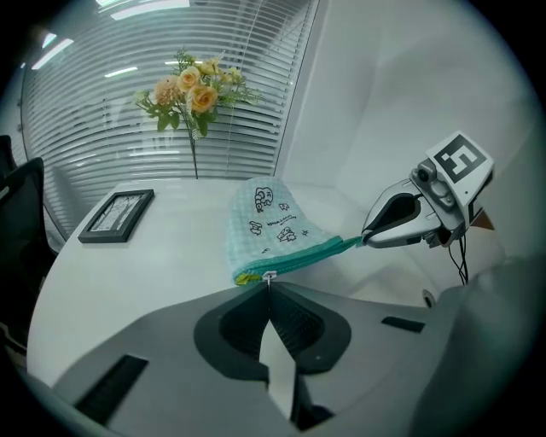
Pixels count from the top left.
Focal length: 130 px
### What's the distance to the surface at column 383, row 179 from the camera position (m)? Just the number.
0.347

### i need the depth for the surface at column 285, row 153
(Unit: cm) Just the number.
40.3

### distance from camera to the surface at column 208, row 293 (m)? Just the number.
0.132

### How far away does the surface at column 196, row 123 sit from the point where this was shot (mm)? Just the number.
175

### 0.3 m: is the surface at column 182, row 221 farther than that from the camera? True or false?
False.

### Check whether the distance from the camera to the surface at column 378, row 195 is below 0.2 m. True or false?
False.

